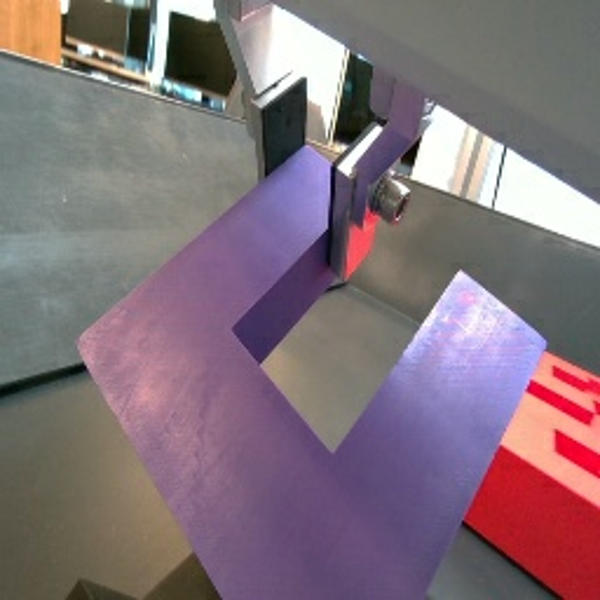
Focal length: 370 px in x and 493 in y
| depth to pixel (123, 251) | 31 centimeters. |
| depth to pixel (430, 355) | 11 centimeters. |
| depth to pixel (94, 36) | 316 centimeters. |
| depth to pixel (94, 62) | 320 centimeters. |
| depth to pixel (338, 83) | 224 centimeters. |
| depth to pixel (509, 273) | 48 centimeters. |
